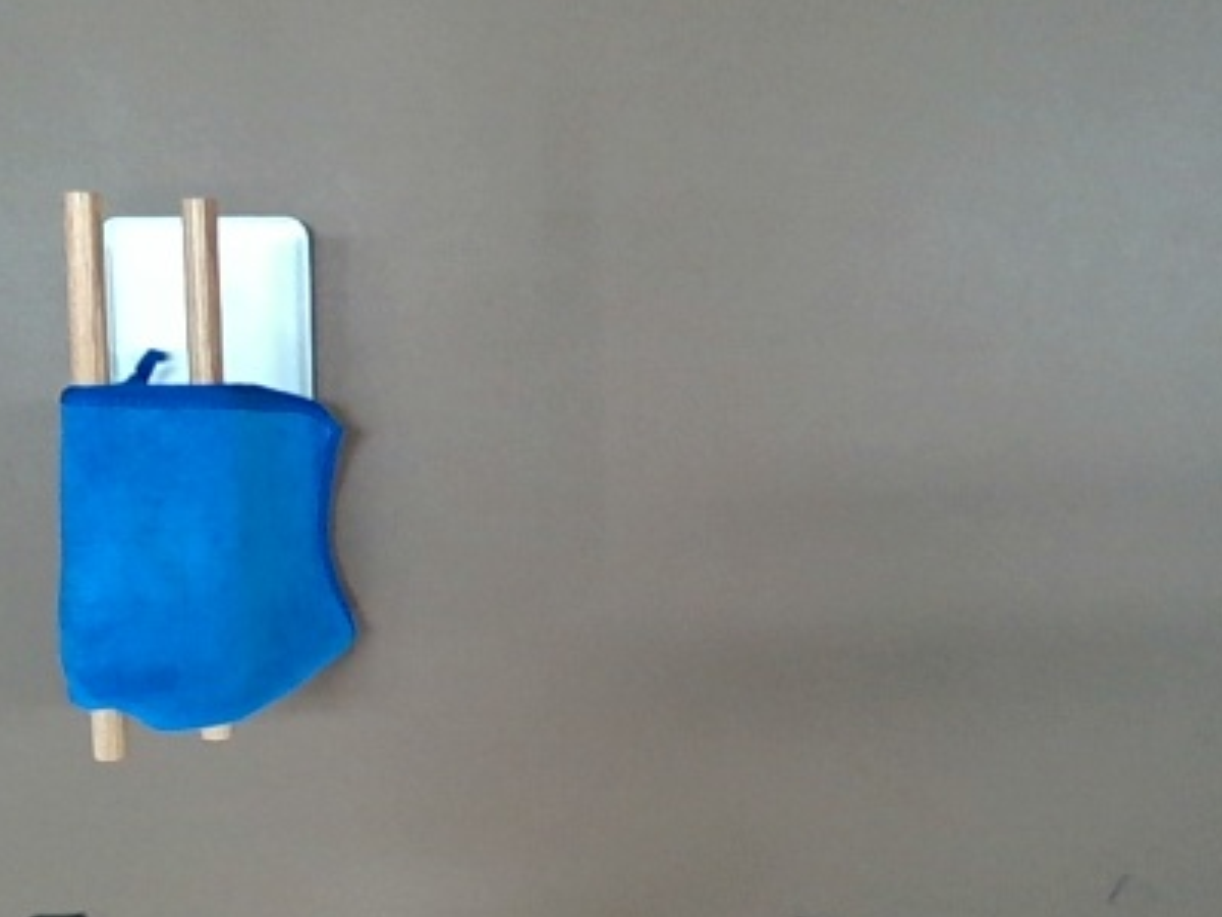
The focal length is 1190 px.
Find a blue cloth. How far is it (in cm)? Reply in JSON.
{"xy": [206, 606], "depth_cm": 52.6}
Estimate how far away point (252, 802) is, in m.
0.654
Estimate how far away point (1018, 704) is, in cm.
64.7
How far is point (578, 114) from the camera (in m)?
0.599
